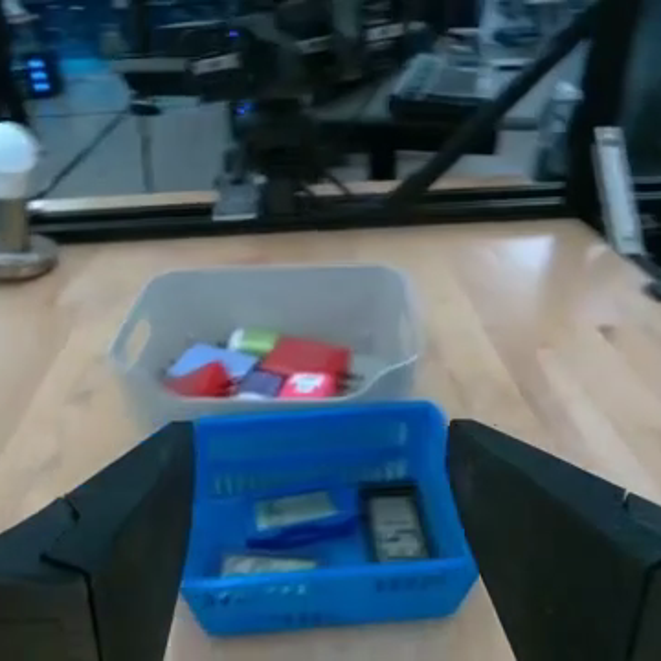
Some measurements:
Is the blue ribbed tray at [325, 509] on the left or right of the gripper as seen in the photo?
right
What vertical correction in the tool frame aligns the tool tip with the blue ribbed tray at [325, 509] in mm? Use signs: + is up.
-150
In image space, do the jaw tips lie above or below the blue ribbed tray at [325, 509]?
above
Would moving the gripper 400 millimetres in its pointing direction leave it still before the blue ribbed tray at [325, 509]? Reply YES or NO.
NO
